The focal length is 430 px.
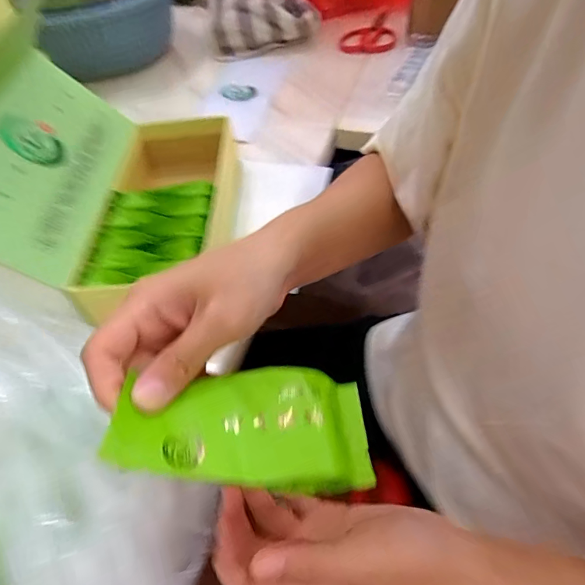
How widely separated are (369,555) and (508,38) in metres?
0.264

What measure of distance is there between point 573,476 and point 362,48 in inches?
28.44

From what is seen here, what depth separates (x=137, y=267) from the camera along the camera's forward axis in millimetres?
377

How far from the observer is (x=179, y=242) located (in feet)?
1.278

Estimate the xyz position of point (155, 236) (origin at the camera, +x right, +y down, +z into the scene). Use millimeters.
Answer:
(-127, -52, 399)

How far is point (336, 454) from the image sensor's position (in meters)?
0.194

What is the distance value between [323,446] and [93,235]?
312 mm

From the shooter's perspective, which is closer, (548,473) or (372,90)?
(548,473)

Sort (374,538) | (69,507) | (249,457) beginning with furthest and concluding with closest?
(69,507), (374,538), (249,457)

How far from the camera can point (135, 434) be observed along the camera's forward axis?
189 mm

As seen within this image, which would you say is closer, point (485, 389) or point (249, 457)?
point (249, 457)

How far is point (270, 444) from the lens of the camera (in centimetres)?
19.7

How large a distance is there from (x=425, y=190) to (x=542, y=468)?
0.679ft

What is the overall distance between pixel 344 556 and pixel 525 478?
0.175m

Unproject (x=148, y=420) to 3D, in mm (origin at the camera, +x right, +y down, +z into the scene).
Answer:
(-67, 60, 200)

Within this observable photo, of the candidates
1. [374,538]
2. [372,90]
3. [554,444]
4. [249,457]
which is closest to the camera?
[249,457]

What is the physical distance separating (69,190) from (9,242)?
0.088 metres

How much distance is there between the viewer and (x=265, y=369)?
22.2 cm

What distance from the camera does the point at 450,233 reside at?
0.309m

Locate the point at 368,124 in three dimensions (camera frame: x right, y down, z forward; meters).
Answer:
(0.103, -0.226, 0.580)

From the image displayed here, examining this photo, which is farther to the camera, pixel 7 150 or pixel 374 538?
pixel 7 150

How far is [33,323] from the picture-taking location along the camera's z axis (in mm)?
294

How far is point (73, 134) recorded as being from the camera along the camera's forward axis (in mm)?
444
